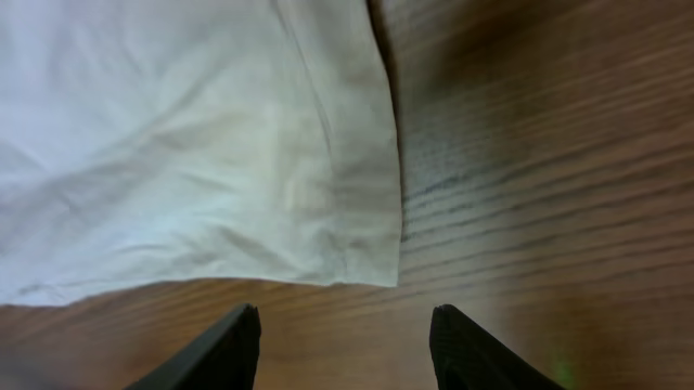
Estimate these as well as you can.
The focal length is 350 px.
**Is the cloth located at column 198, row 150 located on the left relative to the gripper in this image?**
yes

**how far in front of the tool tip is the cloth, along the approach
Report lengths in centimetres.**
9.0cm

